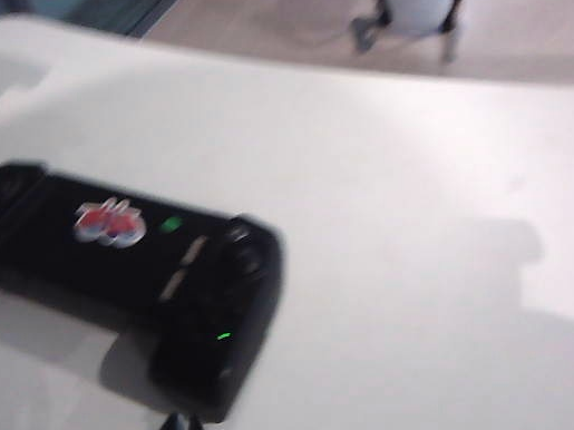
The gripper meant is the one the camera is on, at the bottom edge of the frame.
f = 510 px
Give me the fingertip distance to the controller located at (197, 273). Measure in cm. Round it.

18 cm

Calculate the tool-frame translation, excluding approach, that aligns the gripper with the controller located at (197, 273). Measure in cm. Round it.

left by 1 cm; down by 8 cm

